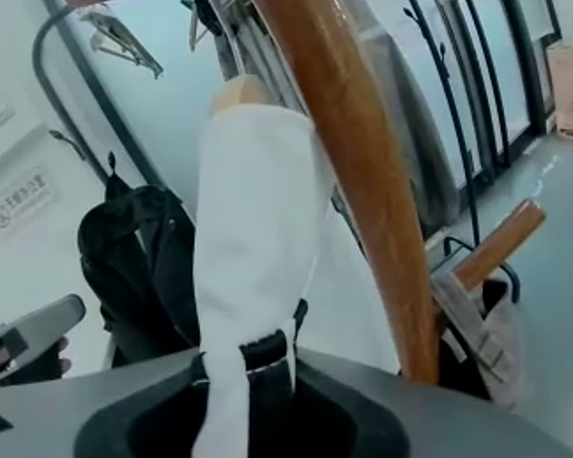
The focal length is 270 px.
Seen from the camera, the spot at pixel (499, 213) lies further off than the spot at pixel (301, 248) by about 1.207 metres.
Seen from the camera, the spot at pixel (105, 195) lies further off than the spot at pixel (200, 303) by about 0.467 metres.
Seen from the camera, the spot at pixel (457, 7) lies further off than the spot at pixel (105, 160) by about 0.539 metres.
The distance separating the spot at pixel (200, 303) and the spot at pixel (105, 195) is roughly 0.632 metres.
Straight-line distance, the spot at pixel (457, 7) to the spot at pixel (499, 213): 1.158 metres.
As the crow flies, the spot at pixel (105, 160) to the spot at pixel (301, 248) is 0.646 metres.
The scene depth at the spot at pixel (216, 381) is 0.082 metres.
